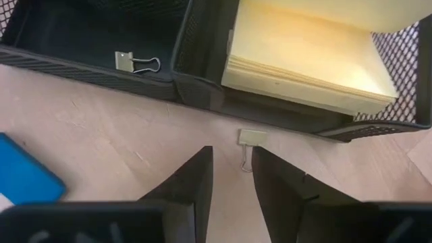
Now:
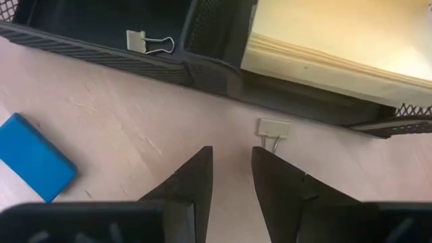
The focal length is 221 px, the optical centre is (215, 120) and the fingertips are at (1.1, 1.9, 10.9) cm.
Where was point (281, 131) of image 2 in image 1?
[259, 140]
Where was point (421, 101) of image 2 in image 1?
[371, 109]
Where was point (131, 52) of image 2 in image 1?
[121, 72]
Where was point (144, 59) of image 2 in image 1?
[133, 77]
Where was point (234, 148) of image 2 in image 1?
[218, 156]
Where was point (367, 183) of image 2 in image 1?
[335, 183]
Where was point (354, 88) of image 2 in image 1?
[318, 100]
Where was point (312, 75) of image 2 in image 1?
[283, 90]
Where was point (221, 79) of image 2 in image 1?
[205, 95]
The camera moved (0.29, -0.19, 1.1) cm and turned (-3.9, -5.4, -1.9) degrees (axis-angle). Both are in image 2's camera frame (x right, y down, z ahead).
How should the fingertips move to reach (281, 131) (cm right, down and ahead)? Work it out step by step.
Same point in image 1: (259, 140)
Lens distortion: small
Without the rotation = (259, 140) rotated by (3.9, 5.4, 1.9) degrees = (280, 127)
Disparity in y = 127 - 131 = -4 px, too small to triangulate
Depth by eye: about 11.7 cm
Right of the camera = (x - centre x) * depth / focal length = (281 - 215) * 11.7 / 221 = 3.5 cm
Down from the camera = (y - centre y) * depth / focal length = (131 - 120) * 11.7 / 221 = 0.6 cm
Offset = (right, down, depth) - fingertips = (3.5, 0.6, 11.7) - (1.1, 1.9, 10.9) = (2.4, -1.3, 0.8) cm
Would closing now pinch that exact spot? maybe
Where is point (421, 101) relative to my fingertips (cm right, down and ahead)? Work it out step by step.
Same point in image 1: (371, 109)
Lens distortion: small
Without the rotation = (371, 109) rotated by (3.9, 5.4, 1.9) degrees = (406, 98)
Disparity in x = 406 - 421 = -15 px
Pixels from centre = 406 - 215 = 191 px
Depth = (focal length * move right - pixels from centre * move ahead) / disparity = (221 * 0.29 - 191 * 1.1) / (-15) = (64.09 - 210.1) / (-15) = -146.01 / (-15) = 9.7 cm
Right of the camera = (x - centre x) * depth / focal length = (421 - 215) * 9.7 / 221 = 9.0 cm
Down from the camera = (y - centre y) * depth / focal length = (101 - 120) * 9.7 / 221 = -0.8 cm
Offset = (right, down, depth) - fingertips = (9.0, -0.8, 9.7) - (1.1, 1.9, 10.9) = (7.9, -2.7, -1.2) cm
Would closing now pinch that exact spot? no
